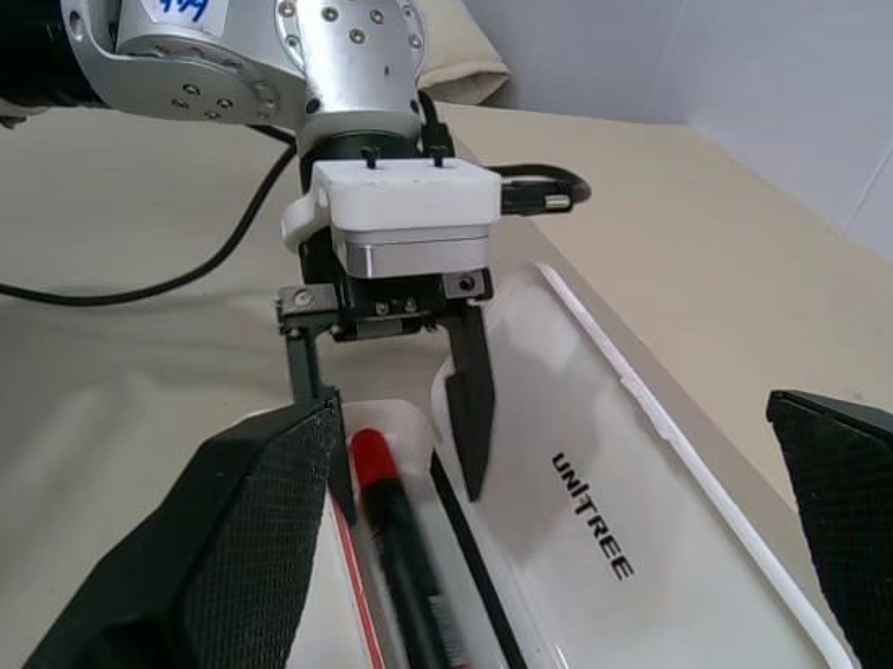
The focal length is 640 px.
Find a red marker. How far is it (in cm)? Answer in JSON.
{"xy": [433, 650], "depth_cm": 21.7}
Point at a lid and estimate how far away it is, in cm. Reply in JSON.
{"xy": [673, 645], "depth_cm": 20.1}
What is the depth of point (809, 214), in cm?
71.0
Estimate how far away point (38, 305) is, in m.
0.318
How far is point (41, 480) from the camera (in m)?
0.245
